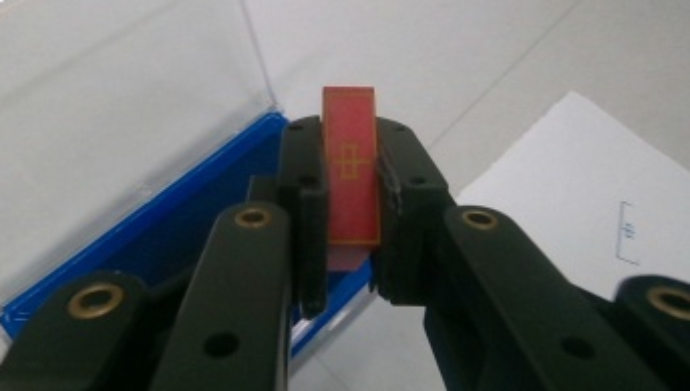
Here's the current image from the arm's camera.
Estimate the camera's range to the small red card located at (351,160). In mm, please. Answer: 102 mm
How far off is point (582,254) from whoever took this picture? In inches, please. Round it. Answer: 8 in
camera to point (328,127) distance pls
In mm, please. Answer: 104 mm
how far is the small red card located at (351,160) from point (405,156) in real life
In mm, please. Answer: 13 mm
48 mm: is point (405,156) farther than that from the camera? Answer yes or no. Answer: yes
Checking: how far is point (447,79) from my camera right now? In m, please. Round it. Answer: 0.23 m
